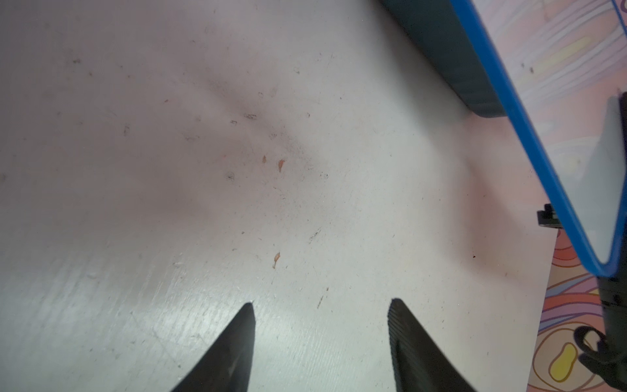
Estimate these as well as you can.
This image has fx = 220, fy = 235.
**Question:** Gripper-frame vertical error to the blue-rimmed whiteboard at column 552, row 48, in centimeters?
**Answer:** up by 10.2 centimeters

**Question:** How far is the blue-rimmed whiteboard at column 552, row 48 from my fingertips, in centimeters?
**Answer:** 19.9 centimeters

